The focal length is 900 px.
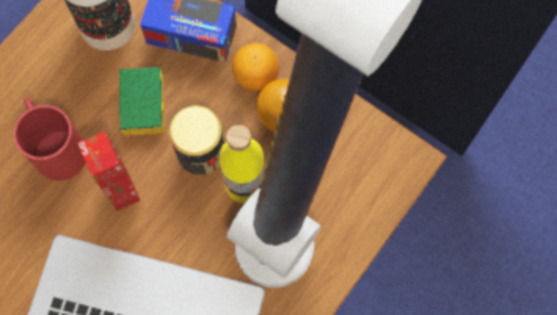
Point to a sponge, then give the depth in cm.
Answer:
[141, 101], 136.2 cm

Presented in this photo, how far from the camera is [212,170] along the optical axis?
4.428 feet

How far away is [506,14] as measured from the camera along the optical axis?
62.51 inches

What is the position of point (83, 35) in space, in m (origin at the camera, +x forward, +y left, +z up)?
(1.394, 0.301, 0.190)

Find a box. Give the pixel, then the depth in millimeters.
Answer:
(109, 171), 1174 millimeters

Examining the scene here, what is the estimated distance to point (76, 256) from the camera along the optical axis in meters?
1.315

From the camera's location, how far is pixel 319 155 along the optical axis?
94.8 cm

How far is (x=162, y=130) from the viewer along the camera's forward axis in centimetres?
137.0

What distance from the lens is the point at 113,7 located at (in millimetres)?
1308

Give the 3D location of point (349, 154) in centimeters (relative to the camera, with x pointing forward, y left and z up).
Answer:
(137.2, -10.8, 0.5)

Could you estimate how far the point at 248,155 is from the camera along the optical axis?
3.877ft

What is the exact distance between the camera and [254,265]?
4.223 feet
